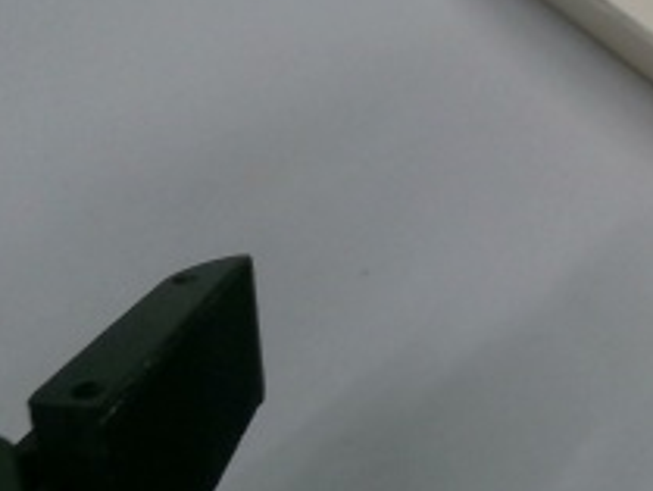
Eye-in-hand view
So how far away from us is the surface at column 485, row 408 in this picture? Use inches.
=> Close to 5.2 in.
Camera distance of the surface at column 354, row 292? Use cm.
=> Roughly 14.7 cm.
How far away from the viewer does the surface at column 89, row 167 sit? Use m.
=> 0.172 m, roughly.
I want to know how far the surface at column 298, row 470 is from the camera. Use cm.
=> 13.0 cm from the camera.
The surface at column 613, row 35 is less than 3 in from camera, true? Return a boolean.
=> false
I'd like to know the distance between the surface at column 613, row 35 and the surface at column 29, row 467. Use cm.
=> I get 15.5 cm.
